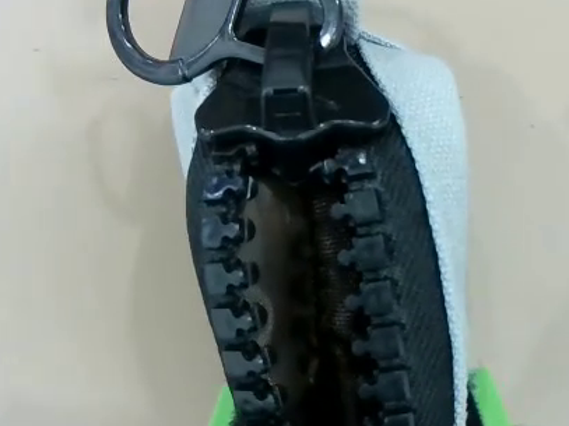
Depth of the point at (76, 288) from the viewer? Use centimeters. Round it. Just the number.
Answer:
18
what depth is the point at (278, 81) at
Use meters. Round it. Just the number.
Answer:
0.09
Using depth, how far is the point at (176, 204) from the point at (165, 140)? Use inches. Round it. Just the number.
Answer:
1
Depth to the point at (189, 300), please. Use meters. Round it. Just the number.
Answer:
0.18
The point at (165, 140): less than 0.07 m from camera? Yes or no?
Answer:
no
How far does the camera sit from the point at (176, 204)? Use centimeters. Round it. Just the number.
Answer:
18
